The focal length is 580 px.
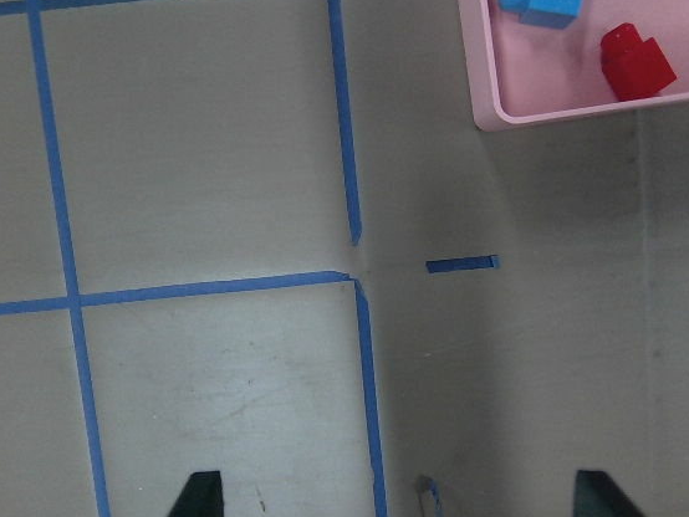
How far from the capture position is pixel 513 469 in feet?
1.605

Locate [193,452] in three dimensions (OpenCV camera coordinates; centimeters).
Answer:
(-13.0, 16.7, 49.4)

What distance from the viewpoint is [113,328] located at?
0.488 metres

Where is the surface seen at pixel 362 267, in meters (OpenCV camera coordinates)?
(0.015, 0.008, 0.480)

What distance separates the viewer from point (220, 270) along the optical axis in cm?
48.2

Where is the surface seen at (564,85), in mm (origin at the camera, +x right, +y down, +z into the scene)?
(177, -140, 464)

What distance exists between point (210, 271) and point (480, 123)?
0.817 feet

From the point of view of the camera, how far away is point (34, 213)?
48.2 cm

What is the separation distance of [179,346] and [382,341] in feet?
0.560

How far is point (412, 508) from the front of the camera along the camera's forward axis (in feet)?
1.619

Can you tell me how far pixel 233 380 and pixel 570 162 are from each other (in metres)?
0.334

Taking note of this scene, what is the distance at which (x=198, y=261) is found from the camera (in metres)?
0.482

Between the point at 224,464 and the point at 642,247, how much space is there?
1.303 ft

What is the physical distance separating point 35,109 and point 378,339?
337 mm

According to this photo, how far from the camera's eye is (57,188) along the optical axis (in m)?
0.480

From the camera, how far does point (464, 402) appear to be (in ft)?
1.594

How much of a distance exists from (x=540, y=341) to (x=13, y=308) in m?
0.443

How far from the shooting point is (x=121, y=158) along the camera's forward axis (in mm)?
477
